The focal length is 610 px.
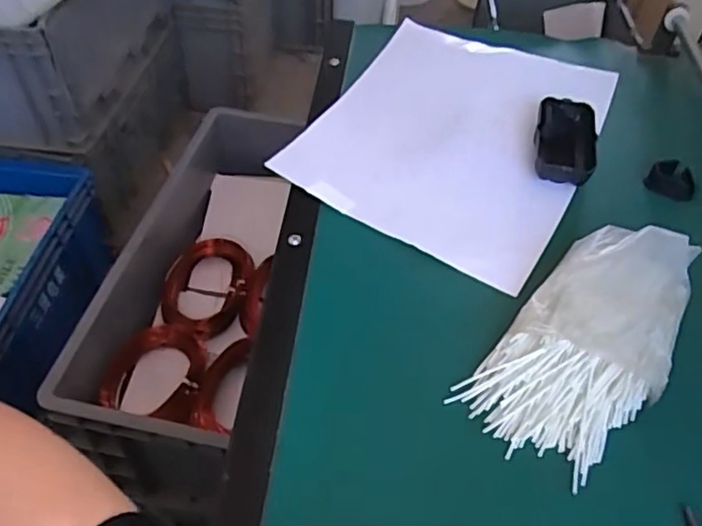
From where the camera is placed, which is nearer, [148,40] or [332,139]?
[332,139]

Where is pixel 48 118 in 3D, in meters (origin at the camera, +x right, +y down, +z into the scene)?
(-0.658, -0.311, 1.330)

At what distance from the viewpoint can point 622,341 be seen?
420 millimetres

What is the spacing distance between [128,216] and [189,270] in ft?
2.909

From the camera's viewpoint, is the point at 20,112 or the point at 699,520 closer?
the point at 699,520

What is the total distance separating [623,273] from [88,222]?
122.3 centimetres

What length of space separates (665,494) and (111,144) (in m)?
1.533

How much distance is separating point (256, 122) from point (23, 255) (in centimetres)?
66.0

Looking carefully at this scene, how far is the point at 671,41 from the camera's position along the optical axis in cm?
76.4

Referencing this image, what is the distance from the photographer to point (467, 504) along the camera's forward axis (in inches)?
15.02

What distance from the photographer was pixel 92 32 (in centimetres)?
143.7

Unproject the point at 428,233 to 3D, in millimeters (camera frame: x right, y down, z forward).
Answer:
(68, -25, 544)

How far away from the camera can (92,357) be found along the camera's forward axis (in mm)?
833

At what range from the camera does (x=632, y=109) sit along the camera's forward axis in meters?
0.687

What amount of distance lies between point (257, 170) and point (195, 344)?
1.316 ft

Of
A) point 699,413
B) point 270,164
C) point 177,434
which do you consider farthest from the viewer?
point 177,434

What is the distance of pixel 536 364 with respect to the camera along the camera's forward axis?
41.7 centimetres

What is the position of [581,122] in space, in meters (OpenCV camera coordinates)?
(0.231, -0.139, 0.632)

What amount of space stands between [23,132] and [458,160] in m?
1.171

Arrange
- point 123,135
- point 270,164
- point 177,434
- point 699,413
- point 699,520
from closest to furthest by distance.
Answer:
point 699,520 < point 699,413 < point 270,164 < point 177,434 < point 123,135

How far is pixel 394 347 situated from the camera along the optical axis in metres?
0.436

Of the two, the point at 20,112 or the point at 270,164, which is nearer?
the point at 270,164

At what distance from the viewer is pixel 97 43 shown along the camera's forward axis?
1459 mm
